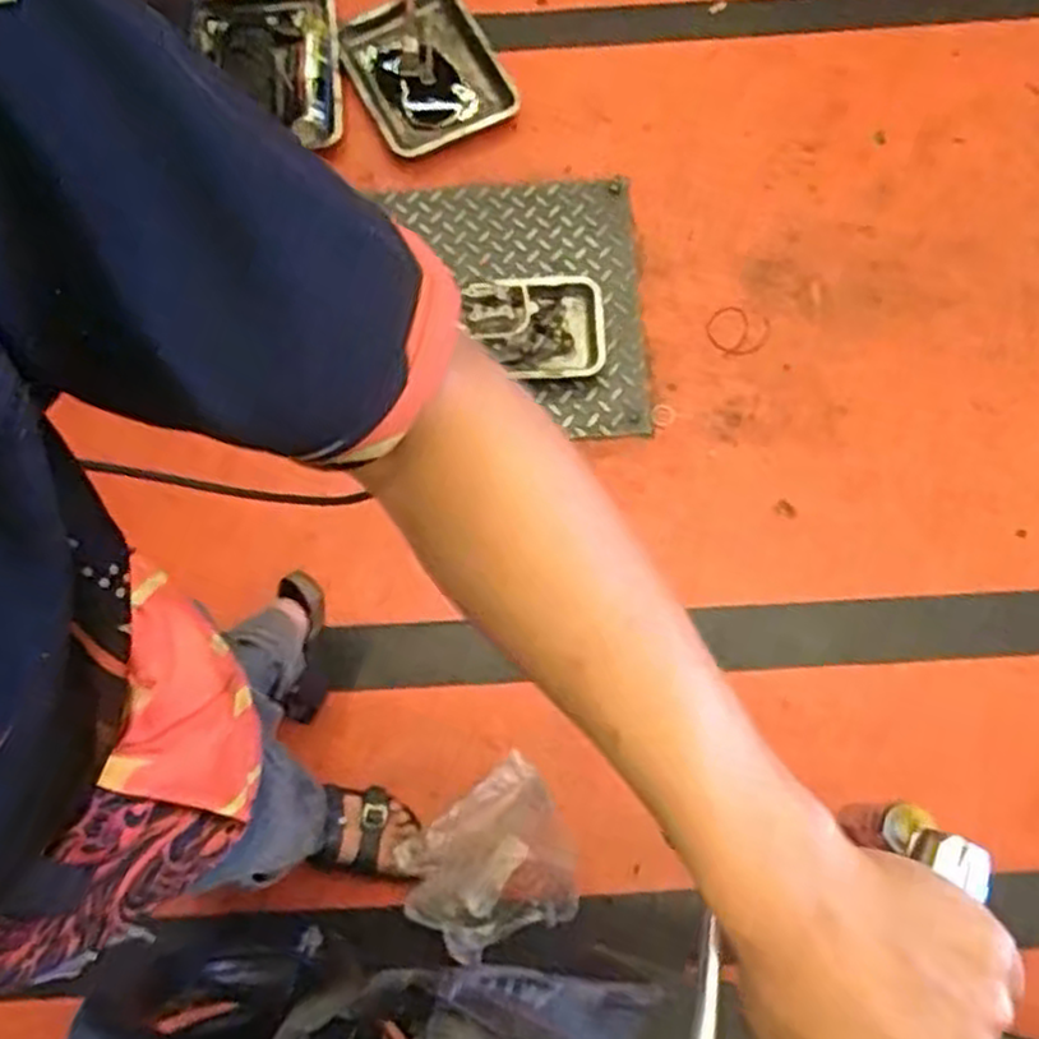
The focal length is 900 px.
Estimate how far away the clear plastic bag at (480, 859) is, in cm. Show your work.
Opposite edges: (406, 917), (550, 791)
True size ~ 26.7 cm
Apparent size = sqrt((550 - 406)**2 + (917 - 791)**2) = 191 px
Distance from the camera = focal length * true size / apparent size = 900 * 26.7 / 191 = 125.8 cm
